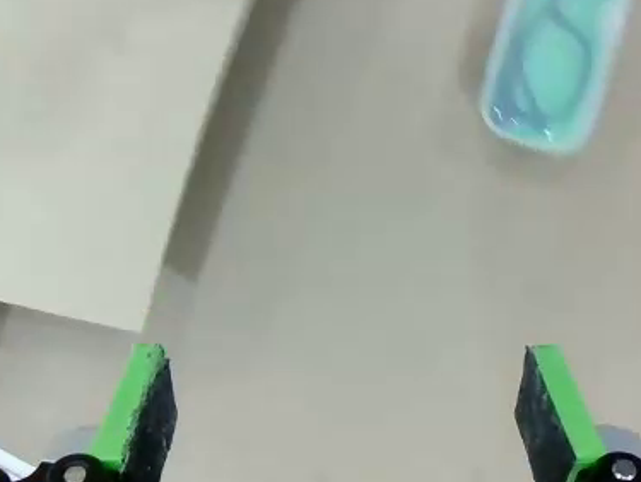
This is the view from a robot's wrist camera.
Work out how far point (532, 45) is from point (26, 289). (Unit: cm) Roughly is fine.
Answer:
29
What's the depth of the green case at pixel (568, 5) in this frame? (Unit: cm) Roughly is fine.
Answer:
28
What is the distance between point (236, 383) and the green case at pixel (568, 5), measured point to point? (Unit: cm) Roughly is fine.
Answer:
30
